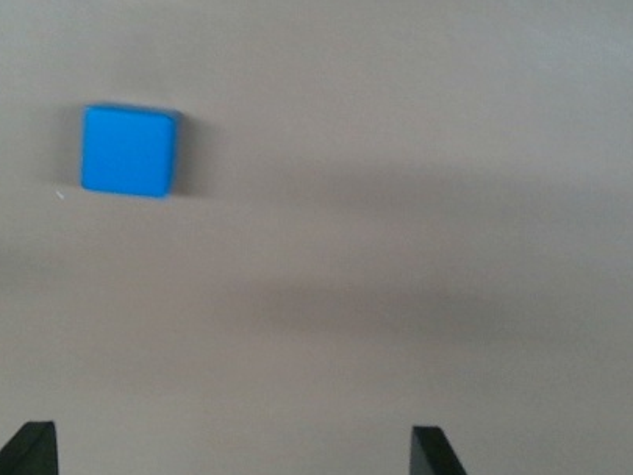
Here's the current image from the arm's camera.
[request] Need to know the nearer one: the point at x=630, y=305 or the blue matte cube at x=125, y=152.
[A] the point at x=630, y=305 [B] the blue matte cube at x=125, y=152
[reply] B
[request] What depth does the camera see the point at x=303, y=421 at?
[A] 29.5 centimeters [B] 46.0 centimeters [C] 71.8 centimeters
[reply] B
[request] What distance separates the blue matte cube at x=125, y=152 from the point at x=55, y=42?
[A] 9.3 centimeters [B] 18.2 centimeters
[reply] A
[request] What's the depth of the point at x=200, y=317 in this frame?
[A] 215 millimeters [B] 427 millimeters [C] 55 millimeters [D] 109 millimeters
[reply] B
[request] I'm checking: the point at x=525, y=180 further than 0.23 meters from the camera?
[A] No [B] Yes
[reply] B
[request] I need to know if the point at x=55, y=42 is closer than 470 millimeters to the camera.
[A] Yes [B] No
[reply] A
